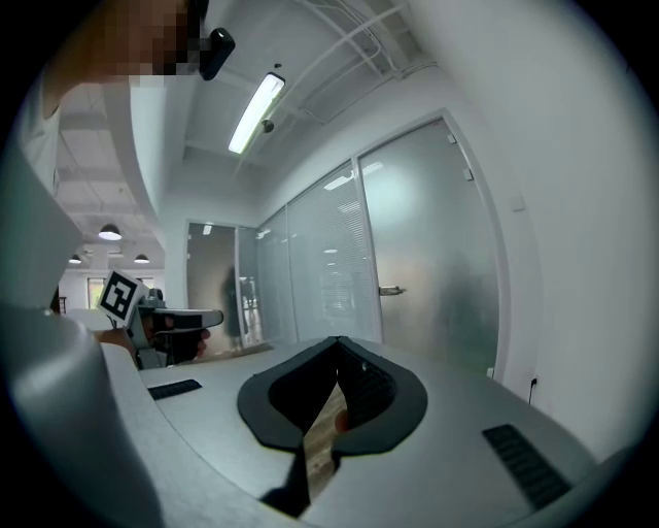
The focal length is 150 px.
Does the camera see point <453, 339> at a greater distance than point <227, 249>?
(1) No
(2) Yes
1

Does the camera see point <342, 131> at a greater distance than point <252, 171>?
(1) No
(2) Yes
1

Does the camera see point <236, 176> at a greater distance than point <396, 325>?
(1) Yes
(2) No
1

What's the 3D distance point <397, 161> to point <453, 339>?
(1) 0.39 m
(2) 0.73 m
(3) 1.37 m
(4) 2.54 m
3

